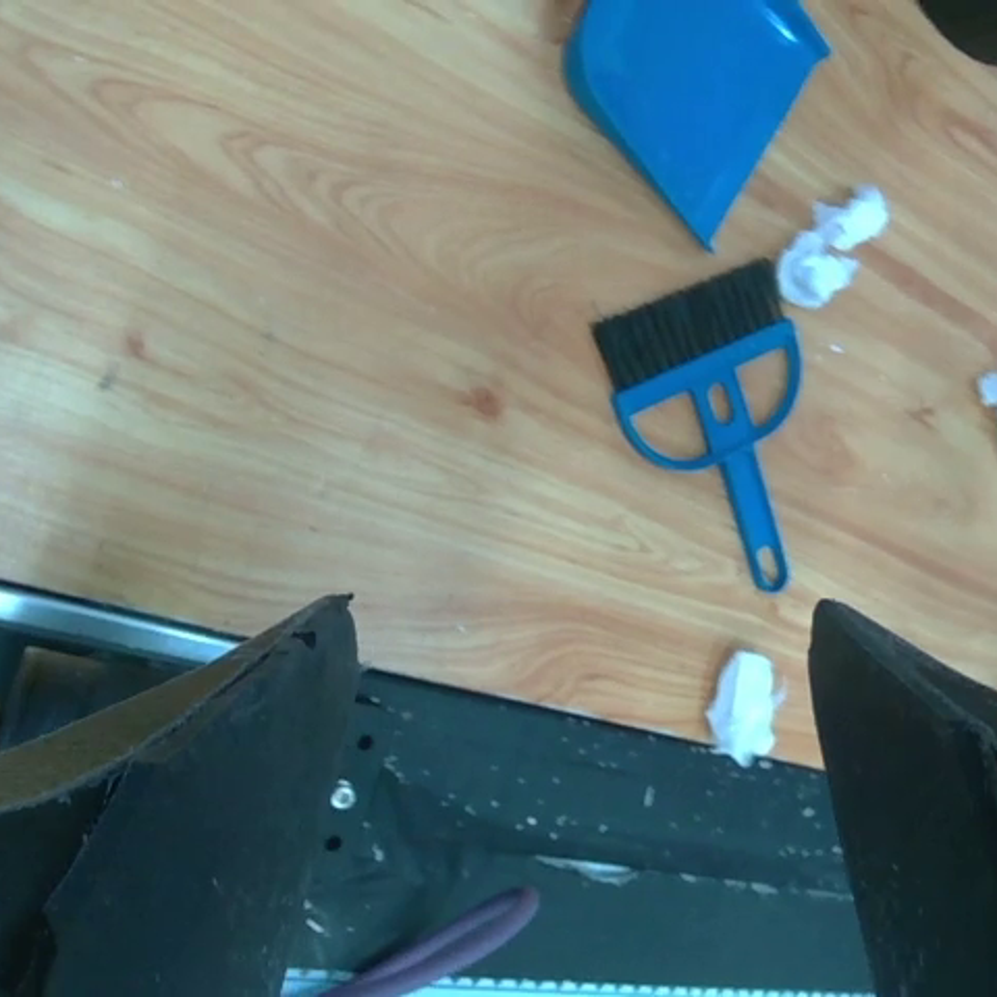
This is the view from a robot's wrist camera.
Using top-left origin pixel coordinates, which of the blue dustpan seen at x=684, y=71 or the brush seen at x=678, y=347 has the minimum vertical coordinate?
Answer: the blue dustpan
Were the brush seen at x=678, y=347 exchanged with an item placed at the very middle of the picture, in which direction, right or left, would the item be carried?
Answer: right
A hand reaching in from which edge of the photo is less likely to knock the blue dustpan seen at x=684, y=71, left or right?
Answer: left
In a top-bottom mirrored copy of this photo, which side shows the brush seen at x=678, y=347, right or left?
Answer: right
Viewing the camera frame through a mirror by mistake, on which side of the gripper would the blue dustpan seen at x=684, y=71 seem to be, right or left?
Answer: left
